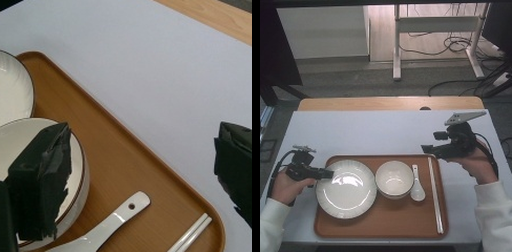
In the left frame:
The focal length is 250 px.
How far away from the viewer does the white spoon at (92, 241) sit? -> It's 21.5 centimetres away.
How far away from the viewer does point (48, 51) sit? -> It's 40.3 centimetres away.
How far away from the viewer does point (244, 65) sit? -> It's 33.6 centimetres away.
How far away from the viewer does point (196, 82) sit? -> It's 32.8 centimetres away.
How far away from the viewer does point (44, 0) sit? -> It's 50.0 centimetres away.
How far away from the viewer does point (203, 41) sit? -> It's 37.3 centimetres away.
